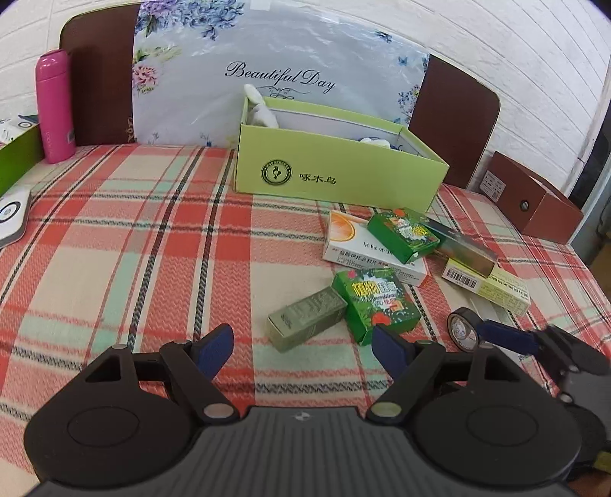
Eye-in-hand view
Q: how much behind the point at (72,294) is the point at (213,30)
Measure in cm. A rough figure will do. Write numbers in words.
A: Twelve centimetres.
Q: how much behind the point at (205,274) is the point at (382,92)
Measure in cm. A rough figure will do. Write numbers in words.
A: Seventeen centimetres.
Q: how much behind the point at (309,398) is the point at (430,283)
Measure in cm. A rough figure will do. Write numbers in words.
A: Twelve centimetres.
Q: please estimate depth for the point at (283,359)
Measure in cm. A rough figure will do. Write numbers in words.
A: Twenty centimetres.
